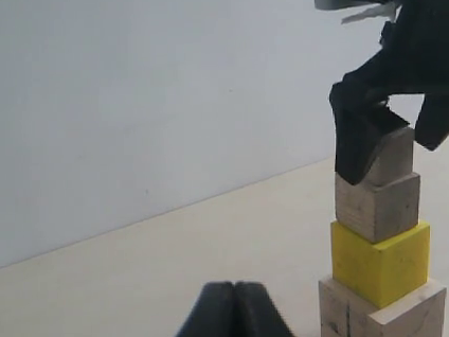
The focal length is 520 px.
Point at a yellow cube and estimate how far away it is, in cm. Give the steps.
Position in the image: (381, 271)
Opposite edges: (333, 264), (428, 264)
Span in pixels = 428 - 333 = 95 px
True span ≈ 8.2 cm
Distance from the camera = focal length × true span / span in pixels = 520 × 8.2 / 95 = 44.9 cm
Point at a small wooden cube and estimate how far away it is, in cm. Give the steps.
Position in the image: (379, 213)
Opposite edges: (336, 208), (418, 207)
Span in pixels = √((418 - 336)² + (208 - 207)²) = 82 px
True span ≈ 6.7 cm
Distance from the camera = focal length × true span / span in pixels = 520 × 6.7 / 82 = 42.5 cm
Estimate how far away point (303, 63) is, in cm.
82.0
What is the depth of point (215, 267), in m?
0.658
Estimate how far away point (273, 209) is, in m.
0.777
